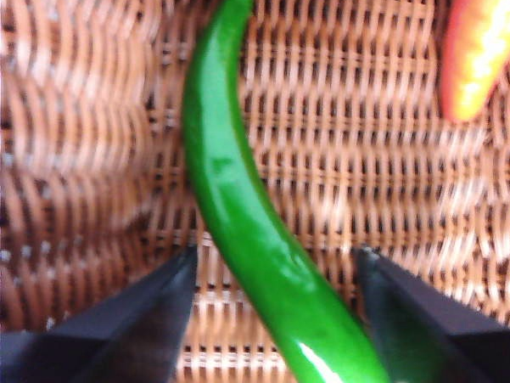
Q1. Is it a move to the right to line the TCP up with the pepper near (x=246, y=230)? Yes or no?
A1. No.

